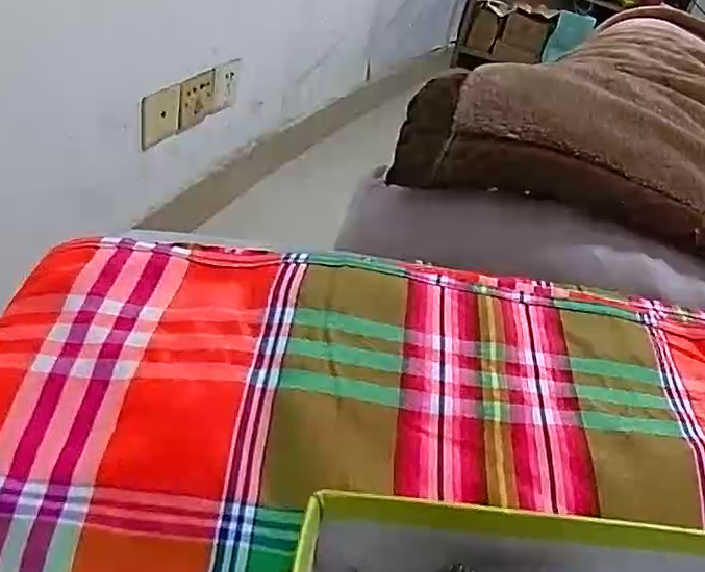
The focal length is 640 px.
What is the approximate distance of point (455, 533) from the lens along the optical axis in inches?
6.05

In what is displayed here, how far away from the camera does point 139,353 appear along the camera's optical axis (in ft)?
0.731

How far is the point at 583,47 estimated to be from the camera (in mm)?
920

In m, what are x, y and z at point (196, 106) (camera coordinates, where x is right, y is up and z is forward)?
(-0.278, 0.326, 1.081)

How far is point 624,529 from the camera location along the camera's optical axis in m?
0.151

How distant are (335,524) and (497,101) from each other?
330 mm

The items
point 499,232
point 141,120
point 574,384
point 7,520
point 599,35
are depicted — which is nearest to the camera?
point 7,520

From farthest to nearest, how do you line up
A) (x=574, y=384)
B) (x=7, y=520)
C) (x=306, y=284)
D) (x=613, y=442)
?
(x=306, y=284), (x=574, y=384), (x=613, y=442), (x=7, y=520)

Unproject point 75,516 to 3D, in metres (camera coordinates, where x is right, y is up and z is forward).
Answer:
(-0.085, -0.061, 0.171)

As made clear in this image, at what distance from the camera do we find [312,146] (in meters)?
1.524

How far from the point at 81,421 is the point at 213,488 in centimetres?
5.5

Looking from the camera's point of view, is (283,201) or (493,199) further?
(283,201)

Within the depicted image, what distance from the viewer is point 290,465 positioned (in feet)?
0.626

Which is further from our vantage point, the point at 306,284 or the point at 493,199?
the point at 493,199

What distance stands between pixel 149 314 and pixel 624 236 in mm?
269

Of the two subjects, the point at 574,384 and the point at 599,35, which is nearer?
the point at 574,384

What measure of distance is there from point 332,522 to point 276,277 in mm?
125

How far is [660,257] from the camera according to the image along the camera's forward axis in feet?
1.162

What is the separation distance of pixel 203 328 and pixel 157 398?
3.6 centimetres

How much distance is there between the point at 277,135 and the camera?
1360 mm

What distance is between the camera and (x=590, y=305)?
0.905 ft

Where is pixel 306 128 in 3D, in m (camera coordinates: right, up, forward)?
(-0.115, 0.370, 1.463)

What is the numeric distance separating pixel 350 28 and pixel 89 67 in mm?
797
